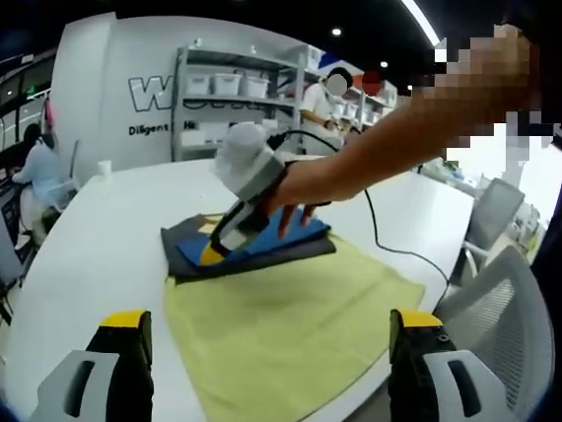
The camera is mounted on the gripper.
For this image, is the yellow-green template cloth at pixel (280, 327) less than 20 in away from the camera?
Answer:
Yep.
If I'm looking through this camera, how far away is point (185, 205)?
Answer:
20.1 in.
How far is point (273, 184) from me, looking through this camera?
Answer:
9.4 in.
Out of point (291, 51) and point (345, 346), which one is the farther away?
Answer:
Point (291, 51).
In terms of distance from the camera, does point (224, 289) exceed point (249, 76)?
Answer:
Nope.
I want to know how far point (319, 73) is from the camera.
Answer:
100.0 in.
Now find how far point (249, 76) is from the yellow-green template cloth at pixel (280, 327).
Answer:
126.5 in.
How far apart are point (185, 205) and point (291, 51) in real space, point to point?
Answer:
128.0 in.
